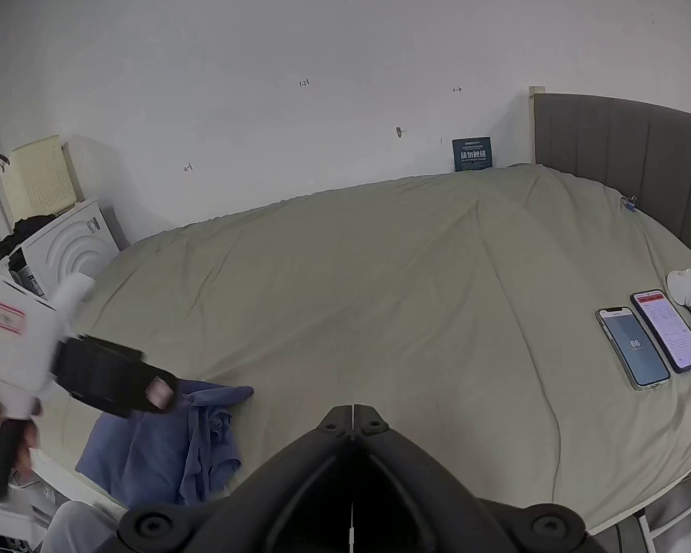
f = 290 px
What distance is point (170, 138) from the camera at, in cm? Just the number. 112.9
What distance is point (515, 113) from the camera at, in cm? Just the number. 99.0
What distance is point (580, 359) from the camera at, in cm? Just the number. 27.2
What distance is point (142, 106) from the camera at, in cm? Just the number. 103.3
